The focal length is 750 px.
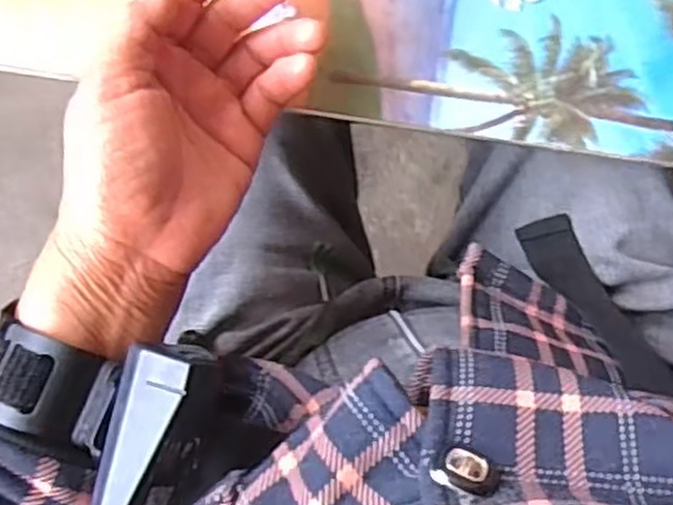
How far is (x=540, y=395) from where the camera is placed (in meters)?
0.27

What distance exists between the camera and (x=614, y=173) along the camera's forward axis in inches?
16.49

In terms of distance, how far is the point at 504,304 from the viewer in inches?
14.54

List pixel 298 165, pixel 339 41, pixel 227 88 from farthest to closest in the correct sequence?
pixel 298 165 → pixel 339 41 → pixel 227 88

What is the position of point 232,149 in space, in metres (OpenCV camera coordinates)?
(-0.045, -0.046, 0.330)

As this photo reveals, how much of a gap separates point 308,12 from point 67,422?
0.22 metres

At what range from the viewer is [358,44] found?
37.1 cm

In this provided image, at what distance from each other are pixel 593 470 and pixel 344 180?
0.26 metres

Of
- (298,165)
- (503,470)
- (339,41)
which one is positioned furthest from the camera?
(298,165)

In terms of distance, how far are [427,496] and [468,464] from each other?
0.02m

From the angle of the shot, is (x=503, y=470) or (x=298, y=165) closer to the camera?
(x=503, y=470)

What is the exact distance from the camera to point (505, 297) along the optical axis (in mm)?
375

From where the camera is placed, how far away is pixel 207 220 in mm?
314

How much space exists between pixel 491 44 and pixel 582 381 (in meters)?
0.18

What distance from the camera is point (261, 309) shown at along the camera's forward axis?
15.93 inches

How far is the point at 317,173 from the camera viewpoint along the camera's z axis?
17.60 inches

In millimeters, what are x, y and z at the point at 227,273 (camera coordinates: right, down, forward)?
(-57, 11, 402)

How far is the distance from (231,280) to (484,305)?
5.32 inches

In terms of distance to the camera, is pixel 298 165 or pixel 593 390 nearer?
pixel 593 390

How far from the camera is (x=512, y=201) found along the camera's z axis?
461 mm

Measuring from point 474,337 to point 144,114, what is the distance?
174 mm

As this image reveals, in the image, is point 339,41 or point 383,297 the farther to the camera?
point 383,297

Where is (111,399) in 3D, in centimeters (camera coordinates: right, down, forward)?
(-8.5, 5.6, 29.1)
